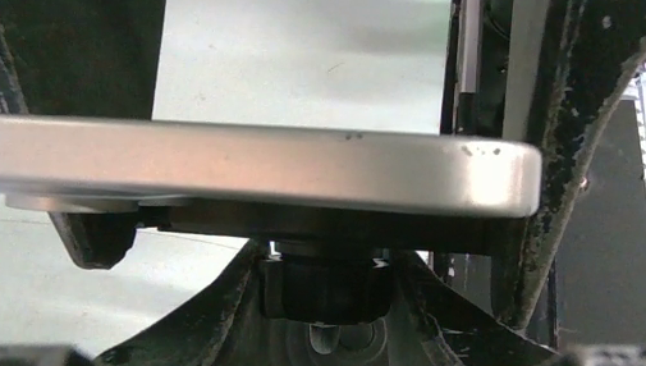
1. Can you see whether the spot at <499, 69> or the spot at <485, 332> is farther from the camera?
The spot at <499, 69>.
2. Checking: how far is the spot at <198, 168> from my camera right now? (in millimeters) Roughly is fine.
58 millimetres.
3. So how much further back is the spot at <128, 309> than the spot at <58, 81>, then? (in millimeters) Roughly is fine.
232 millimetres.
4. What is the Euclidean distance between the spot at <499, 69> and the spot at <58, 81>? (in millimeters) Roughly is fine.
342 millimetres.
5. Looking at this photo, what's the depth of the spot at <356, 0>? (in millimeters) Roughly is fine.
431 millimetres.
